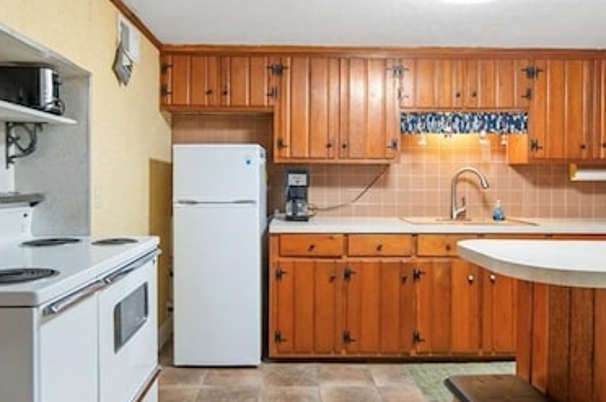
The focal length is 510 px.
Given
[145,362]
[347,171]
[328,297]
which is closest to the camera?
[145,362]

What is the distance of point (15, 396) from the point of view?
49.2 inches

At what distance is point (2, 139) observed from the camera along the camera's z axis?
93.3 inches

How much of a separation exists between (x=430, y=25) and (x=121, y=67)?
194 cm

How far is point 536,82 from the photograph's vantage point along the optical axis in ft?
12.8

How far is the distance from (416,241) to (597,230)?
1.27 meters

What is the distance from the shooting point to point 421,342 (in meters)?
3.54

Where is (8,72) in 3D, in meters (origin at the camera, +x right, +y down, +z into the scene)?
(-1.27, -0.55, 2.19)

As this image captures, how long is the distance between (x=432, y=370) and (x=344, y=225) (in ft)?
3.80

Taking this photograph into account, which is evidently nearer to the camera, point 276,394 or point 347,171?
point 276,394

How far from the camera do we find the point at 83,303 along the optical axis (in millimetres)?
1591

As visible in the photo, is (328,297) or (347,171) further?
(347,171)

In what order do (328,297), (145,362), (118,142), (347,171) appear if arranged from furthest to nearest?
(347,171)
(328,297)
(118,142)
(145,362)

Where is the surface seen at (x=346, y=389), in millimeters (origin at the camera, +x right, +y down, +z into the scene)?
(264, 1166, 3080)

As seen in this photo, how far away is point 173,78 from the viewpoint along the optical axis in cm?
383

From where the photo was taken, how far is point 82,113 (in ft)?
8.32

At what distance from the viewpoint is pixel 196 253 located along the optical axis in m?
3.44

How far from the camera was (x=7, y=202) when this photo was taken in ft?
7.42

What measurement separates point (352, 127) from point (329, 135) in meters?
0.18

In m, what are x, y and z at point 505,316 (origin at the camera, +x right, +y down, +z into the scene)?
(1.42, 0.82, 3.55)

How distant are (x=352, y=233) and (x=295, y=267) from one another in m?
0.47

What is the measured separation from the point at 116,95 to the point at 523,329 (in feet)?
8.08

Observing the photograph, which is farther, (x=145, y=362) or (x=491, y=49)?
(x=491, y=49)
